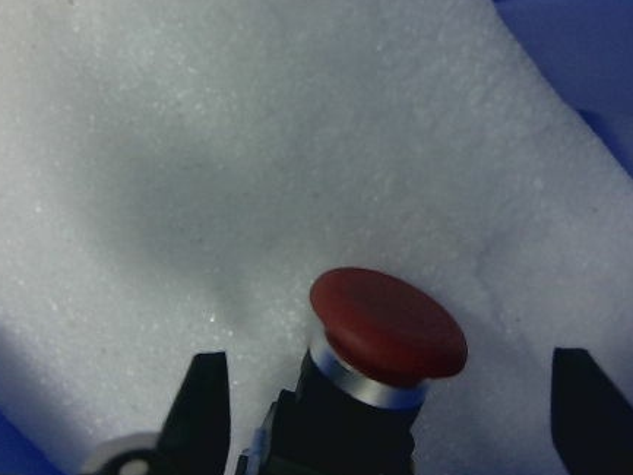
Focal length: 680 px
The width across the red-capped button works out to 3.7 centimeters.
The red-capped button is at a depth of 14.8 centimeters.
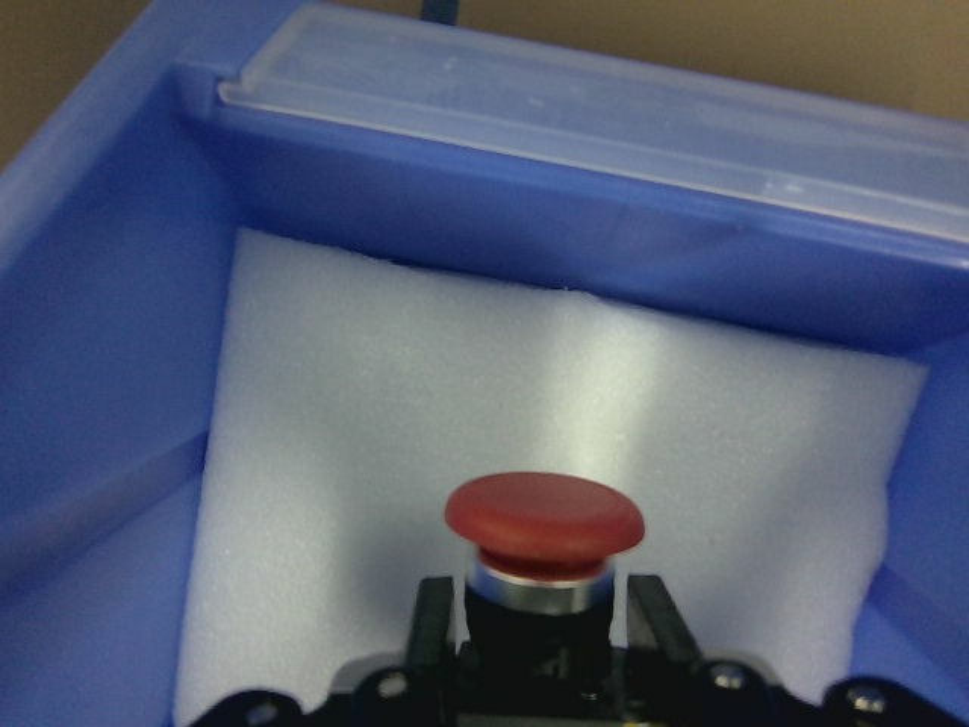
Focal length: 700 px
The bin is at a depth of 13.3 centimeters.
